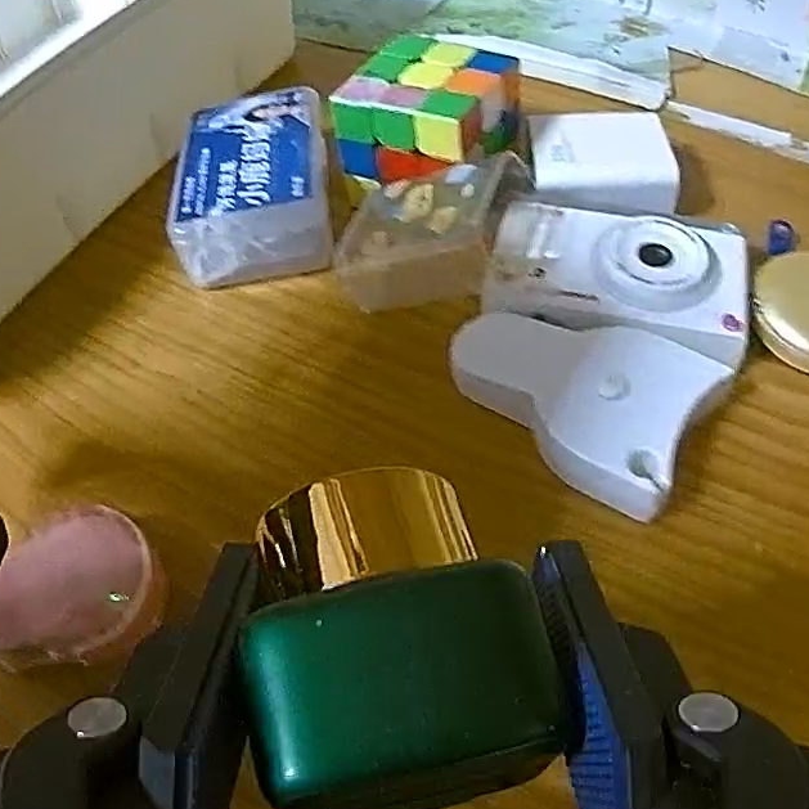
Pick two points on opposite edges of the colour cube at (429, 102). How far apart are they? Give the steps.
Physical size: about 7.2 cm
Edge pixels: (333, 120), (519, 86)
Size in pixels = sqrt((519 - 333)^2 + (120 - 86)^2) = 189 px
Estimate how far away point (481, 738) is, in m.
0.079
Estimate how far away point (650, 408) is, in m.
0.225
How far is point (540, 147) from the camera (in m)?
0.296
